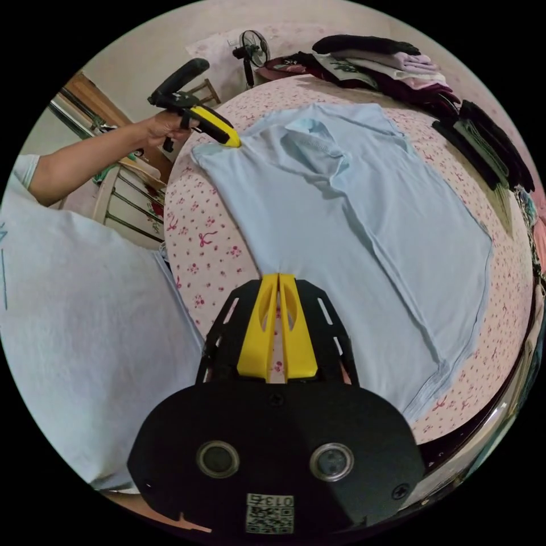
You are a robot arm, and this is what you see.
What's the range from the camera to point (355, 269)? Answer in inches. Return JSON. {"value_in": 5.9}
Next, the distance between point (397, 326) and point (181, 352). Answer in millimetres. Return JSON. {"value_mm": 251}
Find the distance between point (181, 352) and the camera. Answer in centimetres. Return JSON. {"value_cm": 16.8}
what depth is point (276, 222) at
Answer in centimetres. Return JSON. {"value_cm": 17.9}
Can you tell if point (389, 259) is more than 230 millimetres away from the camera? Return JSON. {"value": false}
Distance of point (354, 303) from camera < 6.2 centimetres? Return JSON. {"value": false}
